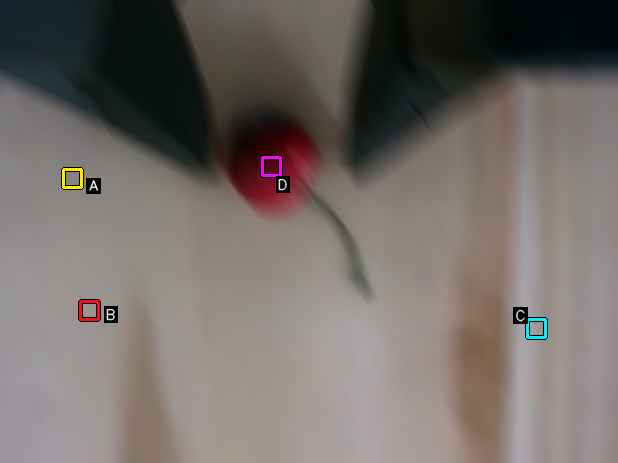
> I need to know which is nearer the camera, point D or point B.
Point D.
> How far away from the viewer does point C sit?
Roughly 0.117 metres.
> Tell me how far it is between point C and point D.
Roughly 0.087 metres.
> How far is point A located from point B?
Roughly 0.038 metres.
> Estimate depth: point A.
Roughly 0.115 metres.
